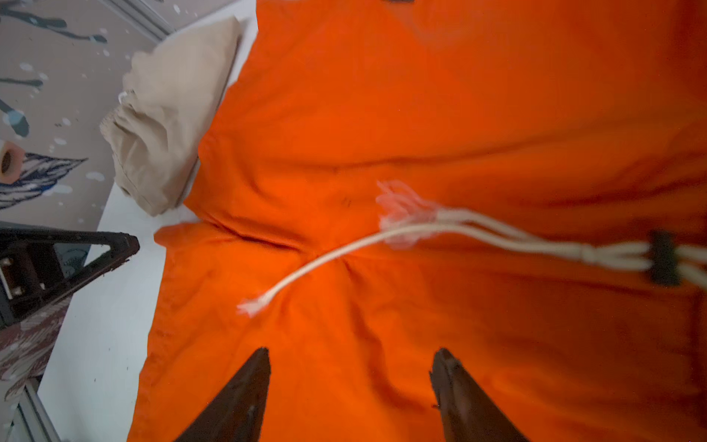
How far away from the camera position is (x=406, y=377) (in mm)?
166

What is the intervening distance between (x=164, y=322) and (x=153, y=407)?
86mm

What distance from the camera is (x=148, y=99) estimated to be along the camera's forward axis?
0.413 m

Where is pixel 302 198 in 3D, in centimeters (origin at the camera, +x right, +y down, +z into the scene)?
(-4.9, -2.0, 23.9)

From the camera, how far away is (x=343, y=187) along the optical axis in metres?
0.213

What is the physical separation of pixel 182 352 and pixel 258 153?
229mm

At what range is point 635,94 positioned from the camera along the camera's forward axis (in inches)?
5.58

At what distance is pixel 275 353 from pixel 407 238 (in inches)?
6.02

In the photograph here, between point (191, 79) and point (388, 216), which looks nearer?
point (388, 216)

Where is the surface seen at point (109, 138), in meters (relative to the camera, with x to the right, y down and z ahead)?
(-0.425, -0.134, 0.429)

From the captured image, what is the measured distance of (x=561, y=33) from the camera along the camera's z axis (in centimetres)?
17.1

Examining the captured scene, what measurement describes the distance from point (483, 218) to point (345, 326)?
0.397ft

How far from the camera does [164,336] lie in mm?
310

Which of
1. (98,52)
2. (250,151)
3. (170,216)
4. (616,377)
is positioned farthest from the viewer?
(98,52)

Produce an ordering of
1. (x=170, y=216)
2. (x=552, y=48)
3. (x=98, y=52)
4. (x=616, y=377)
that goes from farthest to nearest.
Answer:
1. (x=98, y=52)
2. (x=170, y=216)
3. (x=552, y=48)
4. (x=616, y=377)

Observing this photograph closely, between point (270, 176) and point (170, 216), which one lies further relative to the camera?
point (170, 216)

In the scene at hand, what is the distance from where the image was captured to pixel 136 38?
555 millimetres

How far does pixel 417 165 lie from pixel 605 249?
0.114m

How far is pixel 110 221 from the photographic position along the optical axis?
47.1 cm

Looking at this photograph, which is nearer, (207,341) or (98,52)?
(207,341)

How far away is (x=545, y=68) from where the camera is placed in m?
0.172

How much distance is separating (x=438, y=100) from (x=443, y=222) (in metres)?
0.103

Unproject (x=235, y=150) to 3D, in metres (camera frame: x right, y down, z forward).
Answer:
(-0.149, -0.084, 0.314)
